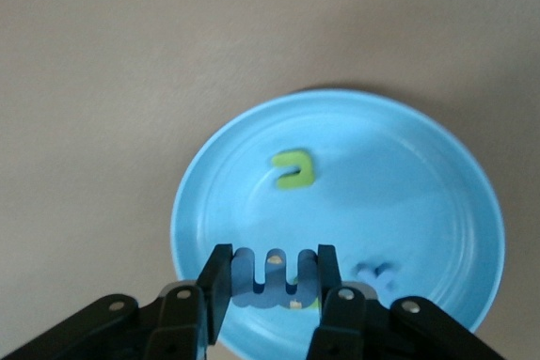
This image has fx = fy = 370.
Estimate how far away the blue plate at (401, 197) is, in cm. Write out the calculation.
Physical span ≈ 18.3 cm
Opposite edges: (187, 170), (503, 226)
Apparent span = √((503 − 187)² + (226 − 170)²) = 321 px
Depth = focal length × physical span ÷ apparent span = 370 × 18.3 ÷ 321 = 21.1 cm
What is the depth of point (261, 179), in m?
0.239
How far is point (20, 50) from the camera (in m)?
0.245
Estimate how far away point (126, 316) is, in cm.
10.6
